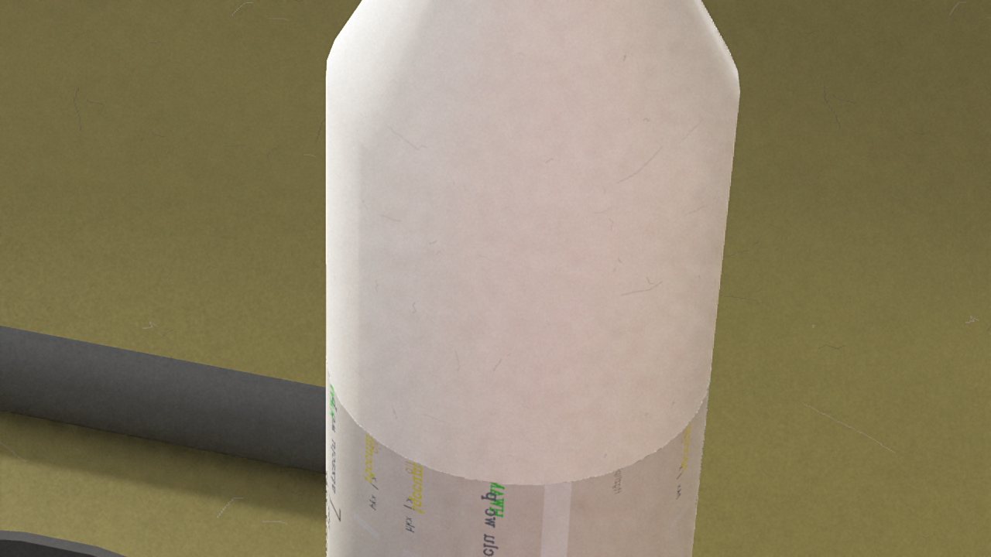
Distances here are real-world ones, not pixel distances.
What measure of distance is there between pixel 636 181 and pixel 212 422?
293 mm

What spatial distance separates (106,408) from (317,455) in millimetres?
64

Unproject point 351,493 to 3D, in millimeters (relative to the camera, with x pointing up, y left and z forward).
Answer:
(-49, 33, 679)

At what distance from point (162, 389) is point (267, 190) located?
0.132 metres

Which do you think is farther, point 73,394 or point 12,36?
point 12,36

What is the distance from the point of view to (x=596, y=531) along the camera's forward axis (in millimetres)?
663

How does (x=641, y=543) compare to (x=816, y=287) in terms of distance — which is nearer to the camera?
(x=641, y=543)

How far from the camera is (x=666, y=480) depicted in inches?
26.35

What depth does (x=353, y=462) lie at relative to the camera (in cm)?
67.2

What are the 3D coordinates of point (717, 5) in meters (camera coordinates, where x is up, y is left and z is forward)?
(0.099, -0.080, 1.080)

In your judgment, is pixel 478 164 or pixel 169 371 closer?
pixel 478 164

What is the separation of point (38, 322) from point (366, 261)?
0.320m

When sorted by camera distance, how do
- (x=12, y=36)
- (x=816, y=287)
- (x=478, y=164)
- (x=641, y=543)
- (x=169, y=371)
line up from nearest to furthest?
(x=478, y=164) → (x=641, y=543) → (x=169, y=371) → (x=816, y=287) → (x=12, y=36)

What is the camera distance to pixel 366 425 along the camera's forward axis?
660 mm

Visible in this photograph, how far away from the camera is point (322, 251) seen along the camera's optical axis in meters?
0.962

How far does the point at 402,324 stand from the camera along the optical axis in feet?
2.072

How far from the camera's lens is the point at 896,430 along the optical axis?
904 mm

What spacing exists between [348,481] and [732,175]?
1.152 ft

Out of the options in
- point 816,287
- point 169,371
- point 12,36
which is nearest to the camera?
point 169,371

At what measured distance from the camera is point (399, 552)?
26.51 inches

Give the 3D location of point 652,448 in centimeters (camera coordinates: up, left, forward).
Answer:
(-3.7, -3.4, 65.7)

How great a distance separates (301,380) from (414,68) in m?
0.320

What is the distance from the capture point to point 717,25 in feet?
3.512
